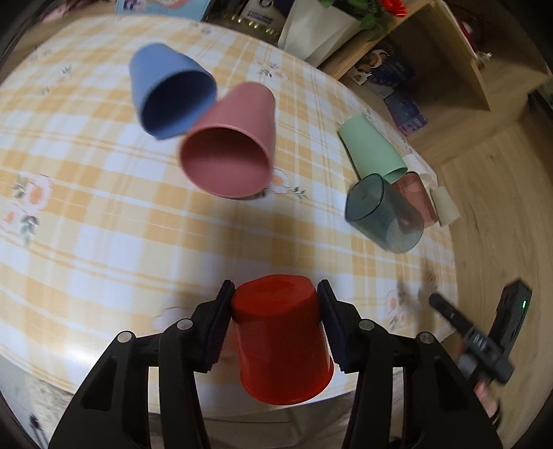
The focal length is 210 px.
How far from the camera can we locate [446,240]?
1.568 feet

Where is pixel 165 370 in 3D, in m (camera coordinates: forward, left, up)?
(0.049, 0.034, -0.044)

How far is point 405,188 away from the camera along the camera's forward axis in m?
0.29

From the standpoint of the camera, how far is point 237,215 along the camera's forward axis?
0.18 m

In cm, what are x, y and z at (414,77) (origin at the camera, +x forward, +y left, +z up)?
(56.7, -58.1, 63.5)

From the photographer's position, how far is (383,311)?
237mm

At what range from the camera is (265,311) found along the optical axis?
3.54 inches

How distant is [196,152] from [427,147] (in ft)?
2.41

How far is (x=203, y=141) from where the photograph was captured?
0.520ft

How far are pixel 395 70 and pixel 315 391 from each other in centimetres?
90.1

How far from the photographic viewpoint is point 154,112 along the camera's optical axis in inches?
6.00

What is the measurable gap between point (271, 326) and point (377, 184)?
0.628ft

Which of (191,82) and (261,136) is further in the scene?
(191,82)

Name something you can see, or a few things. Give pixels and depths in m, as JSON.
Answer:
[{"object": "red cup", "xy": [282, 337], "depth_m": 0.088}]

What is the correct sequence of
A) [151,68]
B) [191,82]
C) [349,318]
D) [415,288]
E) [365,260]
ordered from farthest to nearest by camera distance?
1. [415,288]
2. [365,260]
3. [191,82]
4. [151,68]
5. [349,318]

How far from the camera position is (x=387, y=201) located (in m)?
0.20

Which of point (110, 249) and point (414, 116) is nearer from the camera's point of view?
point (110, 249)

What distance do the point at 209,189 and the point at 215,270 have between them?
0.07 m
